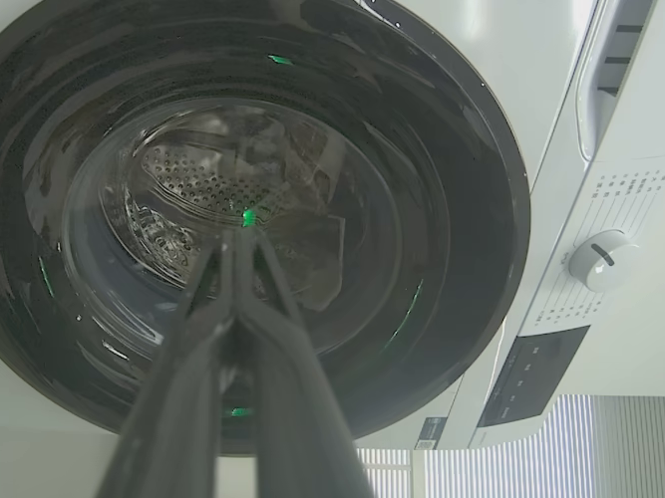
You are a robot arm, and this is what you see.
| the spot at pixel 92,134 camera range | 35.2 cm |
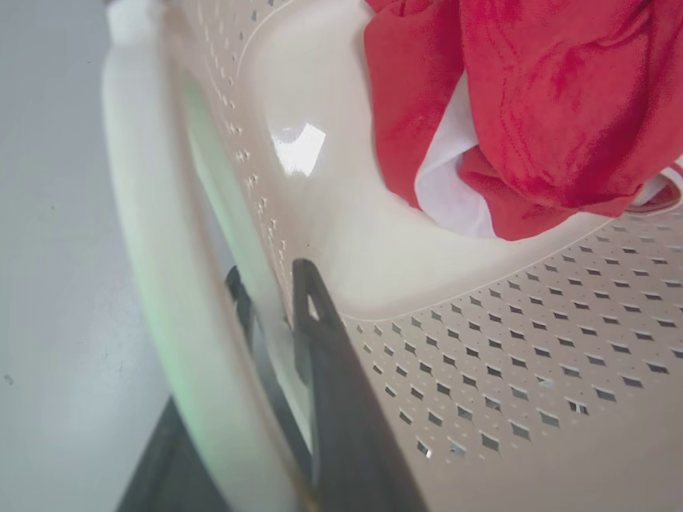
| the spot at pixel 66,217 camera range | 39.5 cm |
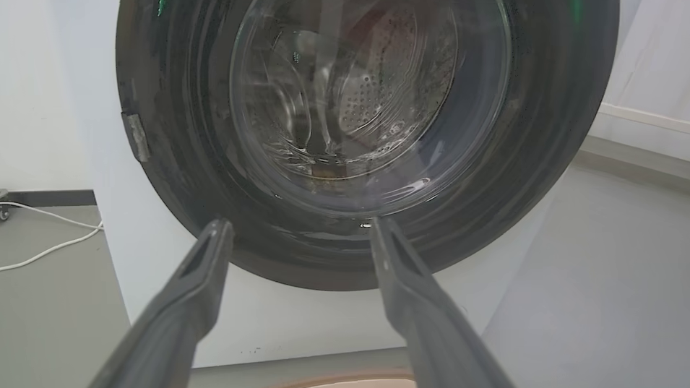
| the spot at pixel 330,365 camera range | 62.5 cm |
